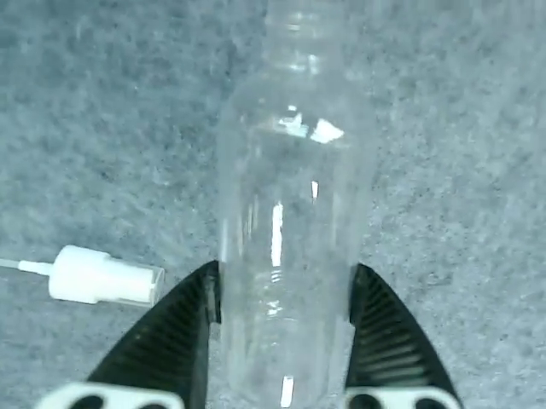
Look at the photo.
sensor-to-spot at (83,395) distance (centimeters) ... 7.1
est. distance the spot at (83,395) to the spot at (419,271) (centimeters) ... 14.8
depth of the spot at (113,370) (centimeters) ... 7.9
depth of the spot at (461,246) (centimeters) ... 17.5
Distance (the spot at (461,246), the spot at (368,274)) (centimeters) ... 7.7
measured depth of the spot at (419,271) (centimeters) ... 18.0
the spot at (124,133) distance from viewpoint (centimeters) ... 15.3
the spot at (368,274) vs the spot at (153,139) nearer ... spot at (368,274)
